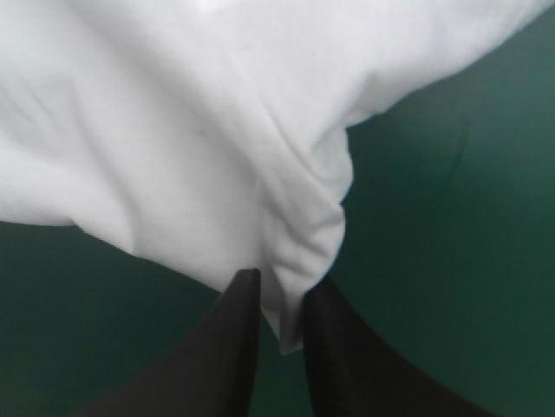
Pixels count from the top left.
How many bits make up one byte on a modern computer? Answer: Eight bits
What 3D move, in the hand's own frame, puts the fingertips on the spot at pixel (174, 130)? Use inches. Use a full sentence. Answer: Your fingertips get to the spot at pixel (174, 130) if you move the hand 1.3 inches left, 1.7 inches up and 1.1 inches forward.
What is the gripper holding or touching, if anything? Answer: The gripper is pinching a piece of white fabric.
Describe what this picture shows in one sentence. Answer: A close-up view shows the dark tips of a gripper at a crumpled piece of white fabric, against a dark green background.
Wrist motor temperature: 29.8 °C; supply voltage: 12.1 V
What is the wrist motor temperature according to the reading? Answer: 29.8 °C
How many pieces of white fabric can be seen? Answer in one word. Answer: One
